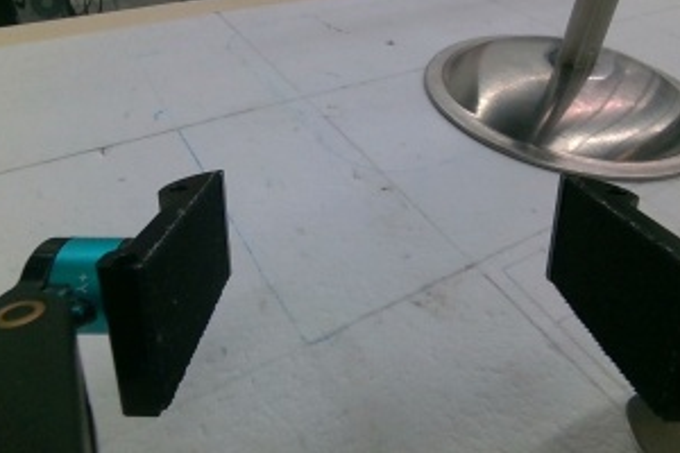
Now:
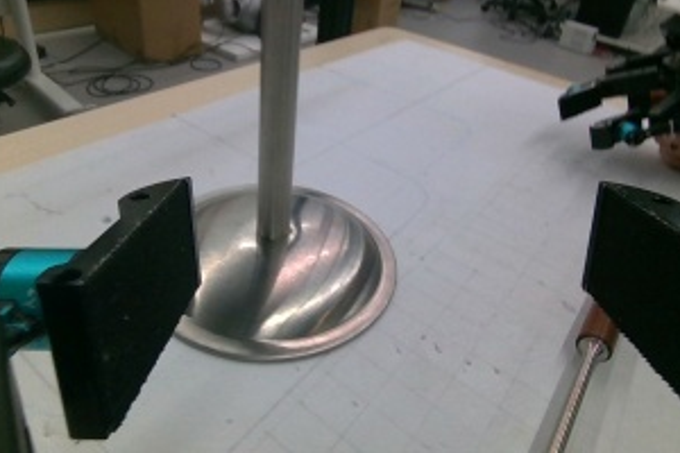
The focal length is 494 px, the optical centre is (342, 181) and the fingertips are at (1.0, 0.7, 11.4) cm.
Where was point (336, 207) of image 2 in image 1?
[638, 64]
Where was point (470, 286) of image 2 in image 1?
out of view
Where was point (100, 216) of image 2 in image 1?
[386, 39]
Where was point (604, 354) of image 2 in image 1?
out of view
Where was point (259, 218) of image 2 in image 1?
[564, 41]
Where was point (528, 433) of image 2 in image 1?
out of view
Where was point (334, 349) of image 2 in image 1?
[647, 180]
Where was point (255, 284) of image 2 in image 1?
[549, 105]
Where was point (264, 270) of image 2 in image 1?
[558, 94]
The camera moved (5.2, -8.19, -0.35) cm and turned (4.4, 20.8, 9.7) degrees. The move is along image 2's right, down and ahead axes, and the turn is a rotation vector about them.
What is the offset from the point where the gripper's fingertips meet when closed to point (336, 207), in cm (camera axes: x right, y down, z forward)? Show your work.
In image 1: (638, 64)
Lens distortion: small
Corrected for the turn = (638, 64) rotated by (-4.4, -20.8, -9.7) degrees = (411, 88)
Disparity in y = 88 − 207 = -119 px
Pixels from centre = 88 − 181 = -93 px
Depth = (focal length × move down − pixels from centre × move ahead) ÷ disparity = (494 × (-8.19) − (-93) × (-0.35)) ÷ (-119) = (-4045.86 − 32.55) ÷ (-119) = -4078.41 ÷ (-119) = 34.3 cm
Right of the camera = (x − centre x) × depth ÷ focal length = (336 − 342) × 34.3 ÷ 494 = -0.4 cm
Down from the camera = (y − centre y) × depth ÷ focal length = (207 − 181) × 34.3 ÷ 494 = 1.8 cm
Offset = (right, down, depth) − fingertips = (-0.4, 1.8, 34.3) − (1.0, 0.7, 11.4) = (-1.4, 1.1, 22.9) cm
Between the fingers? no
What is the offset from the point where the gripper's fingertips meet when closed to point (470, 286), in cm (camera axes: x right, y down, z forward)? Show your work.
In image 1: out of view, so can't triangulate
Depth by eye ≈ 29.7 cm
Right of the camera = (x − centre x) × depth ÷ focal length = (470 − 342) × 29.7 ÷ 494 = 7.7 cm
Down from the camera = (y − centre y) × depth ÷ focal length = (286 − 181) × 29.7 ÷ 494 = 6.3 cm
Offset = (right, down, depth) − fingertips = (7.7, 6.3, 29.7) − (1.0, 0.7, 11.4) = (6.7, 5.6, 18.3) cm
Between the fingers? no
